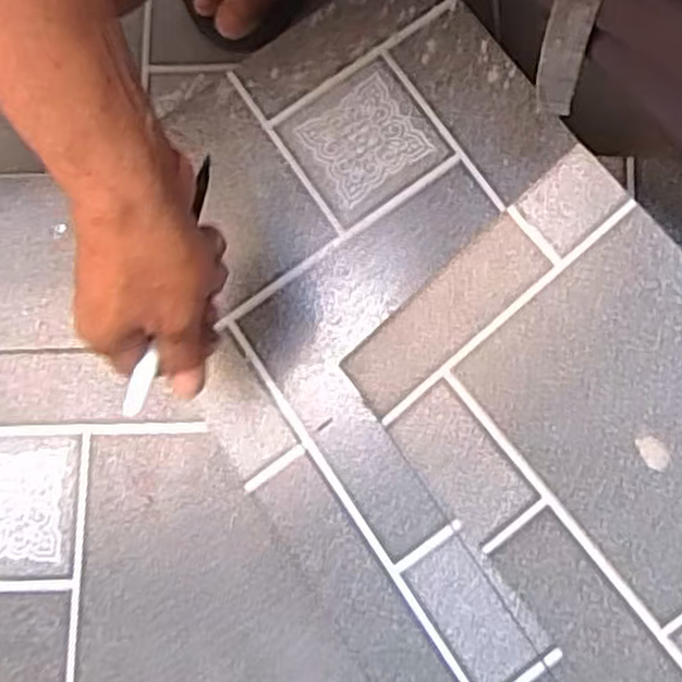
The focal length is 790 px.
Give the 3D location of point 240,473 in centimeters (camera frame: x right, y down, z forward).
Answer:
(-6.2, 8.3, 56.0)

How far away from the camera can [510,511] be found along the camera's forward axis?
19.78 inches

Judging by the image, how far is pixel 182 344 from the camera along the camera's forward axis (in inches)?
17.59

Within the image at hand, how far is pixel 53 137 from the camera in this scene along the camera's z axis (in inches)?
13.89

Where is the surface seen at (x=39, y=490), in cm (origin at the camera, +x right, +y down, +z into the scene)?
(-19.9, 9.5, 59.3)

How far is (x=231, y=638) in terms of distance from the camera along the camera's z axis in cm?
56.9

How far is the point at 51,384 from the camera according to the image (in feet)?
1.95

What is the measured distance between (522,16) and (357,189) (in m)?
0.23

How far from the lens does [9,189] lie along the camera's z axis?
0.61m

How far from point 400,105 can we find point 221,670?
1.306ft

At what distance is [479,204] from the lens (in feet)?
1.76

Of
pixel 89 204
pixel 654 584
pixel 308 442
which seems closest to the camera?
pixel 89 204

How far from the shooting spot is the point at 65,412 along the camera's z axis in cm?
59.3

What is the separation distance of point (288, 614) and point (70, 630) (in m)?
0.14

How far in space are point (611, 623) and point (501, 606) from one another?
0.228 feet

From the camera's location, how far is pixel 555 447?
0.49 meters

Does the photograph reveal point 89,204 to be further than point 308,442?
No

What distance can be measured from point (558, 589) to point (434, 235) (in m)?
0.24

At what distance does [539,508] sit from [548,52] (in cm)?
27.4

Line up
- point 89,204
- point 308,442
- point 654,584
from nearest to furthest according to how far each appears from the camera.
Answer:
point 89,204, point 654,584, point 308,442

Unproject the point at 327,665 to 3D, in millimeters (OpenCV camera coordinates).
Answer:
(-3, 205, 558)

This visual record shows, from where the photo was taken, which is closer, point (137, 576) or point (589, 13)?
point (589, 13)

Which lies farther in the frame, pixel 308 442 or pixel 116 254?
pixel 308 442
